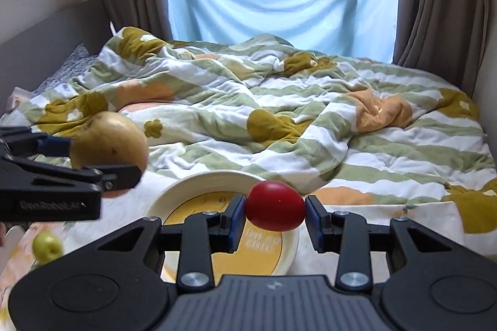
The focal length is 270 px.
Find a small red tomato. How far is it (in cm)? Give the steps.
Pixel: (274, 208)
Edges: (271, 230), (280, 182)
Size in the image = √((280 - 271)² + (230 - 182)²) = 49 px
True size ≈ 2.6 cm
Depth = focal length · true size / size in the image = 270 · 2.6 / 49 = 14.3 cm
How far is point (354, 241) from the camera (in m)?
0.078
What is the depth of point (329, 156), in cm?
65.0
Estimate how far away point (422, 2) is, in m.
0.972
